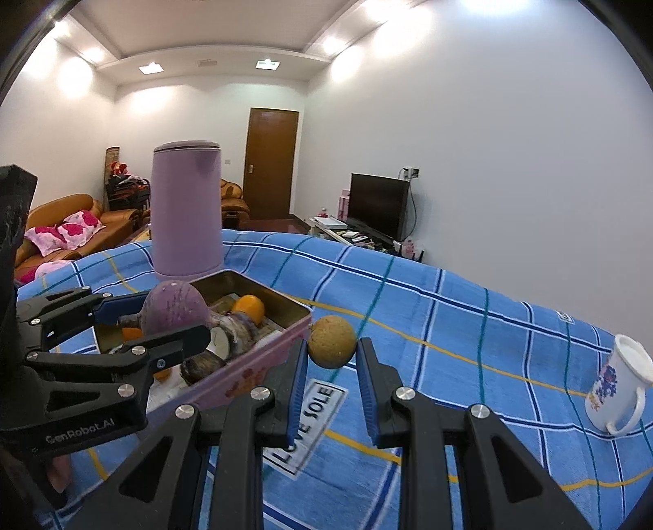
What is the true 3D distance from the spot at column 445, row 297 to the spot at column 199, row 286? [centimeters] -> 32.3 centimeters
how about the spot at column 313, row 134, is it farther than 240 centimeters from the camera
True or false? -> true
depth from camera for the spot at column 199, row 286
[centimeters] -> 28.1 centimeters
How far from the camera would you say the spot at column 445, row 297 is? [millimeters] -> 319 millimeters
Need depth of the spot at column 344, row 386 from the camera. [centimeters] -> 21.6 centimeters
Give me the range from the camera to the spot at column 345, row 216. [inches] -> 96.9 inches
